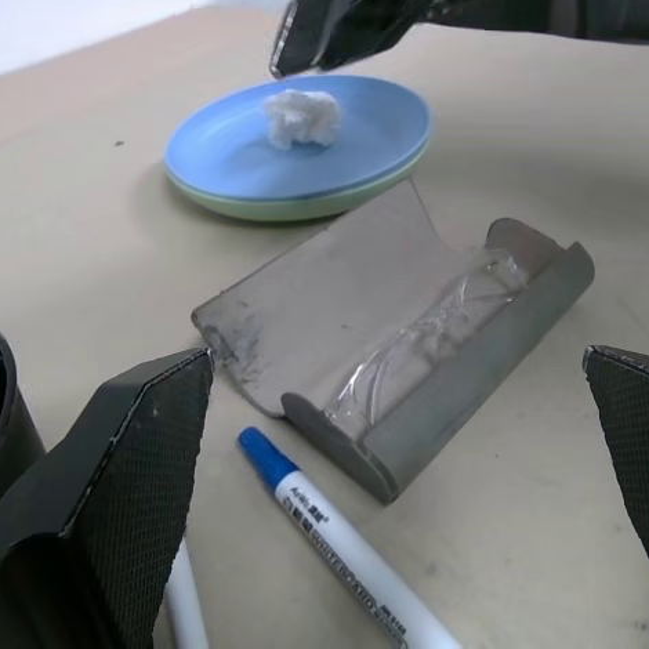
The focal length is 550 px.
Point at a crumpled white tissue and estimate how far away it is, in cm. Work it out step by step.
Location: (297, 113)
Endpoints: (268, 122), (339, 114)
Size in the image = √((339 − 268)² + (122 − 114)²) = 71 px
True size ≈ 5.3 cm
Distance from the camera = focal length × true size / size in the image = 550 × 5.3 / 71 = 41.1 cm
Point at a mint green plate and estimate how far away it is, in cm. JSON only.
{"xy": [311, 205], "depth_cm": 33.2}
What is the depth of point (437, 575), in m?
0.183
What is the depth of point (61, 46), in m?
0.729
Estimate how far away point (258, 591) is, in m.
0.185
